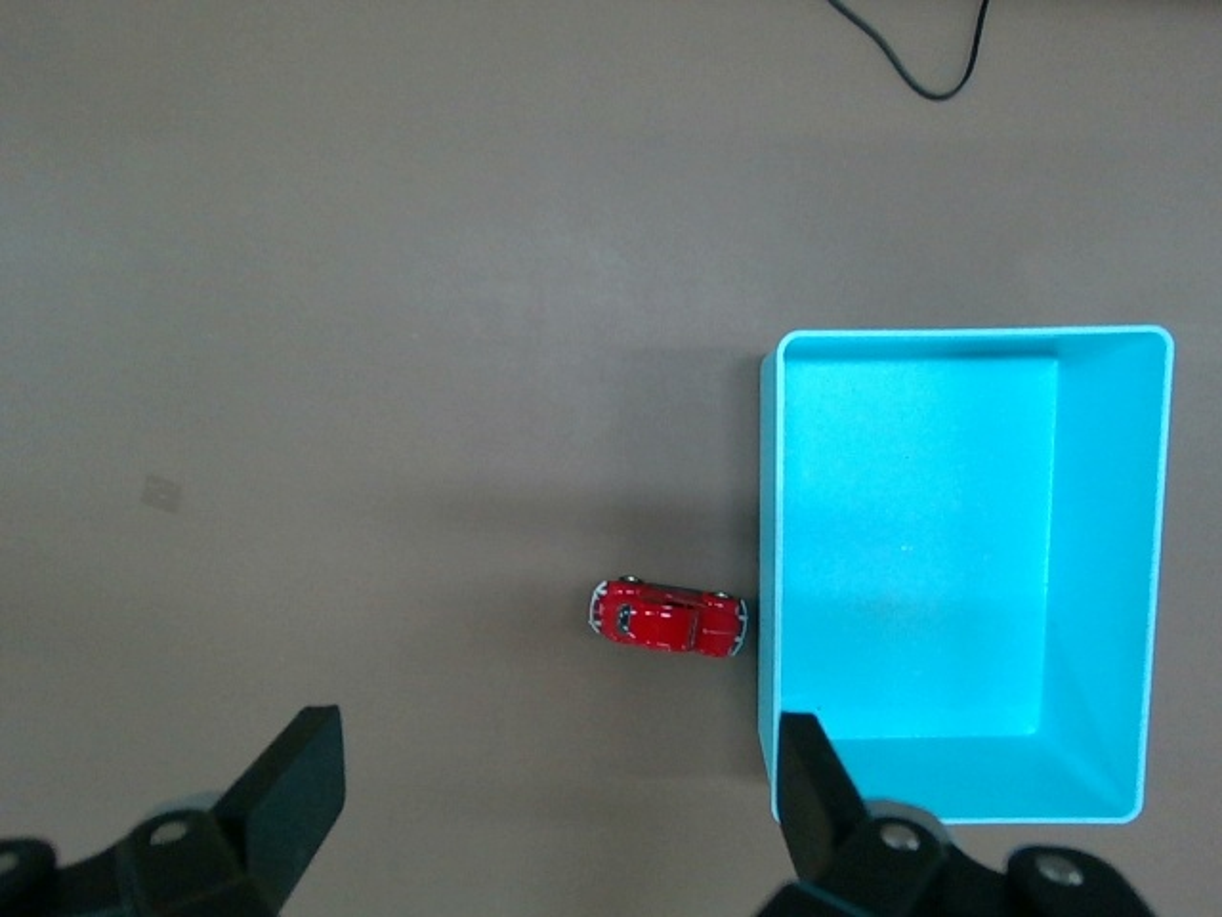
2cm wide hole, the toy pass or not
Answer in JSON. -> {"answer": false}
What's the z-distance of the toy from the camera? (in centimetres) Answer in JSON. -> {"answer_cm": 52.6}
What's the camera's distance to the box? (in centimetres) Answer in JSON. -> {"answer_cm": 55.8}
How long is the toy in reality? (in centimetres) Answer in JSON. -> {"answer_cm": 11.7}
